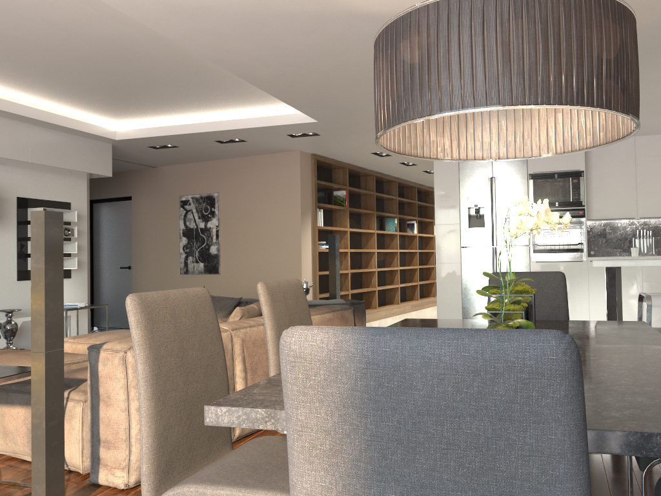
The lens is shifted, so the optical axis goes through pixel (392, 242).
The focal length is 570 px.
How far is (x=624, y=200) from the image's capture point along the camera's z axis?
7116 millimetres

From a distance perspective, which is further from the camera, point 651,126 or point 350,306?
point 651,126

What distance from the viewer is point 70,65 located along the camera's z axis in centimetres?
471

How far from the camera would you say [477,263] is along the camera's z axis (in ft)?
24.1

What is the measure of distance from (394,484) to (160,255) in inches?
343

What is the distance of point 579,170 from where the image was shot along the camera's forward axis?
704 centimetres

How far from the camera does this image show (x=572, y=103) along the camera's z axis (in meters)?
1.41

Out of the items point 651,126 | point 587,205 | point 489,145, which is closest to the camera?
point 489,145

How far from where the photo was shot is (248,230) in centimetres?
794

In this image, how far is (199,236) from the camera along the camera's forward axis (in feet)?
27.2

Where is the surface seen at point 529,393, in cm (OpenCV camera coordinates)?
(15, 17, 64)

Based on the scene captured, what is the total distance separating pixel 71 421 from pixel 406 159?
20.7 ft

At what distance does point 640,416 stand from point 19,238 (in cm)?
679

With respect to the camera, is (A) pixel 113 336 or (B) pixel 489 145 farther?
(A) pixel 113 336

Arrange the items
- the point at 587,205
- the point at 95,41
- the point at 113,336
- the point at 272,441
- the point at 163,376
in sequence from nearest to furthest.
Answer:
the point at 163,376
the point at 272,441
the point at 95,41
the point at 113,336
the point at 587,205

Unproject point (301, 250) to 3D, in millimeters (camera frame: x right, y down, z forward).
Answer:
(-1215, 114, 7566)

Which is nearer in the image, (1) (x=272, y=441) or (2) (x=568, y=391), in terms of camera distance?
(2) (x=568, y=391)

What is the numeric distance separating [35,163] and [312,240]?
10.9 feet

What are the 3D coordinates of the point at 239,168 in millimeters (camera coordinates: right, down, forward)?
(-2173, -1047, 8028)

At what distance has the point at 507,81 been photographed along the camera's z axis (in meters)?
1.40

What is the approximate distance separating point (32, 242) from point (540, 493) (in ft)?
7.81

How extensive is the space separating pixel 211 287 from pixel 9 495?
572cm

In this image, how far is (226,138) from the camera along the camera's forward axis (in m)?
6.76
